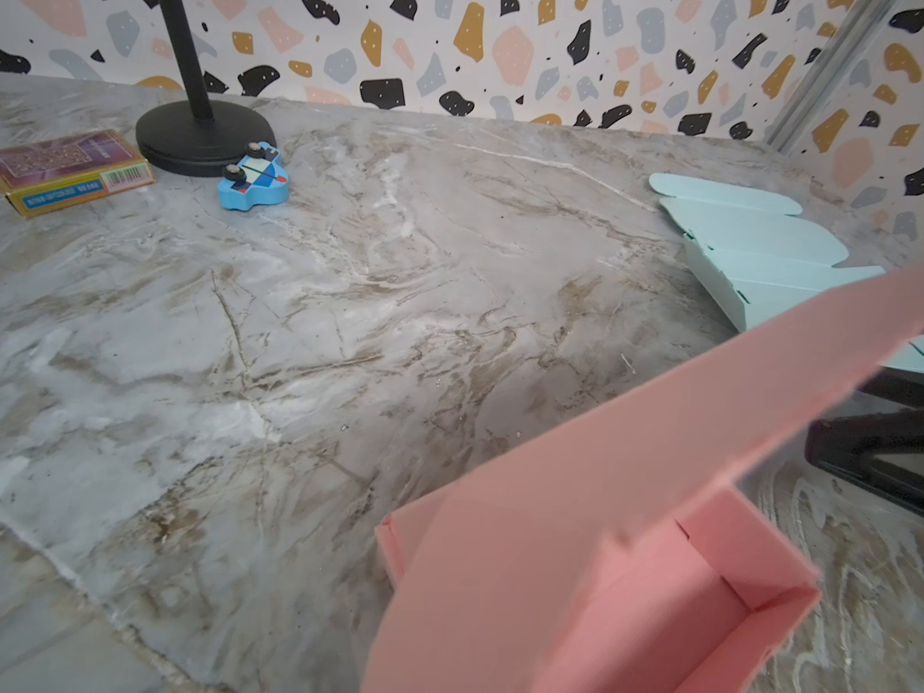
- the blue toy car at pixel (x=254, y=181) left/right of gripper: left
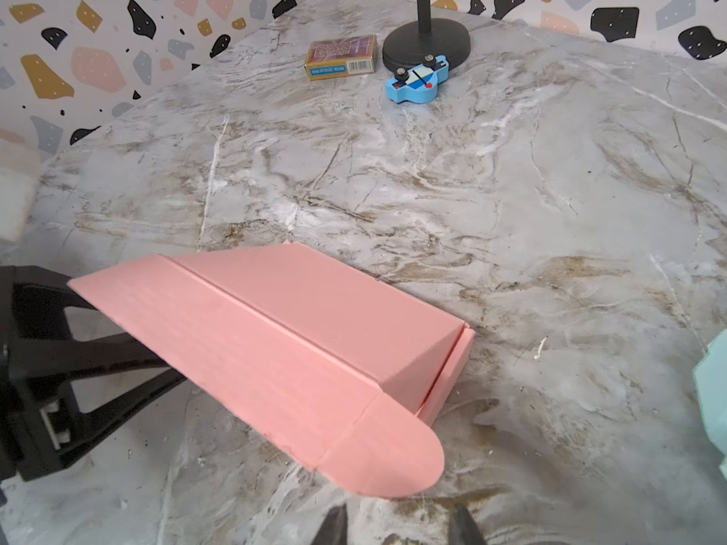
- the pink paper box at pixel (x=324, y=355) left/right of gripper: left
